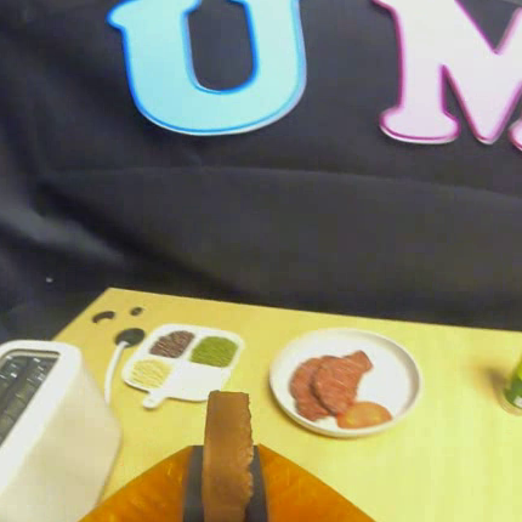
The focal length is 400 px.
Is the toaster at a larger or smaller distance from the camera than the small divided dish located at 183,364? Say farther or closer.
Closer.
Against the bread slice, is the small divided dish located at 183,364 farther from or nearer to the camera? Reply farther or closer.
Farther.
The plate located at 390,381 stays put; to reach it, must the toaster move farther from the camera or closer to it?
Farther.
